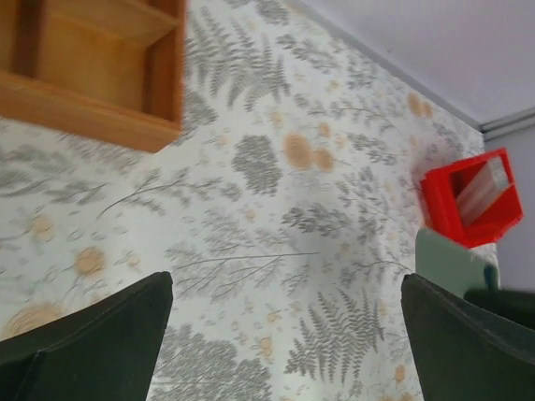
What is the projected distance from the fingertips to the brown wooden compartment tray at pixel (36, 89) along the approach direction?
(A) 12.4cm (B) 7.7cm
A
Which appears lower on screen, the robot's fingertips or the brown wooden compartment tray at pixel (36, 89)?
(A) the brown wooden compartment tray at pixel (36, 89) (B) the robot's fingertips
B
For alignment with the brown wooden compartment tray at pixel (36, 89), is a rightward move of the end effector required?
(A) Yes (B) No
B
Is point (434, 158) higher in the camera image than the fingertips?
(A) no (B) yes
B
